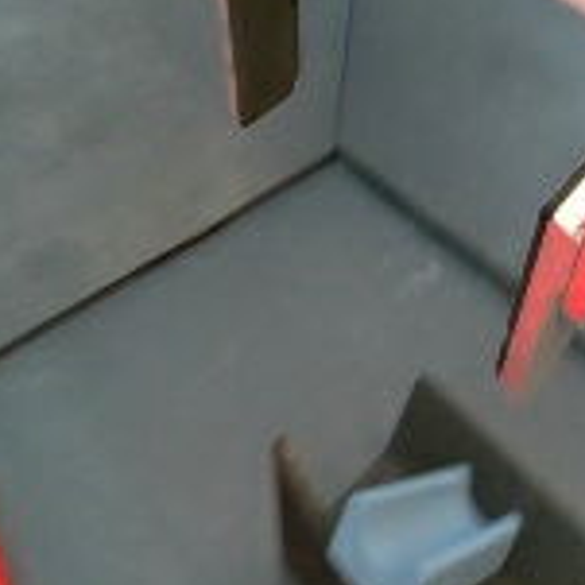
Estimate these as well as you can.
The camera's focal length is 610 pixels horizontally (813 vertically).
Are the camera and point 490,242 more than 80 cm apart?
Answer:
nope
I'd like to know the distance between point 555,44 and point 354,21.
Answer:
Around 18.2 cm.
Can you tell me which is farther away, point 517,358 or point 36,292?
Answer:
Point 36,292 is more distant.
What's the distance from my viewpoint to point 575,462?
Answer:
It's about 33.9 cm away.
